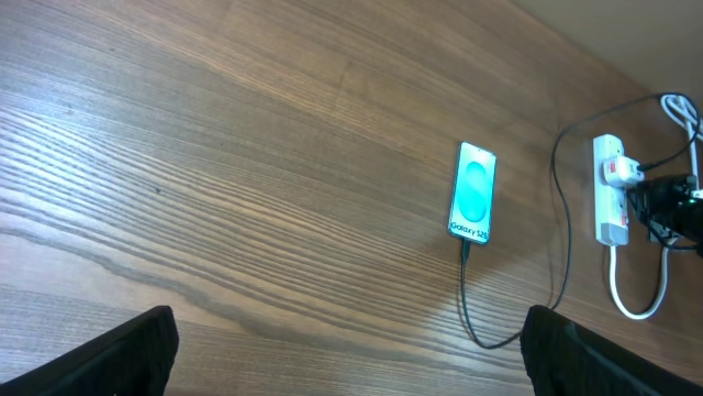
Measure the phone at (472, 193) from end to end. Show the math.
Actual size ≈ 14.3 cm
Opposite edges: (468, 239), (477, 147)
Size in the image = √((477 - 468)² + (239 - 147)²) = 92 px
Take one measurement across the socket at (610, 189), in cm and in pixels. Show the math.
Actual size ≈ 4.9 cm
Opposite edges: (595, 190), (624, 189)
Size in the image = √((624 - 595)² + (190 - 189)²) = 29 px
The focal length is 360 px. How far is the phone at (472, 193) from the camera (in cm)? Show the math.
Depth = focal length · actual size / size in the image = 360 · 14.3 / 92 = 56.0 cm
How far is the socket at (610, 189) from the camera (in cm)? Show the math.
Depth = focal length · actual size / size in the image = 360 · 4.9 / 29 = 60.8 cm
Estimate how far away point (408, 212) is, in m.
0.48
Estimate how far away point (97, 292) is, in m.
0.33
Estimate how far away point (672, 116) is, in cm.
80.1
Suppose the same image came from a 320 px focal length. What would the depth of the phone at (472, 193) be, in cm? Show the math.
Depth = focal length · actual size / size in the image = 320 · 14.3 / 92 = 49.7 cm
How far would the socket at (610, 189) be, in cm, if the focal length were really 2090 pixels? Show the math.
Depth = focal length · actual size / size in the image = 2090 · 4.9 / 29 = 353.1 cm
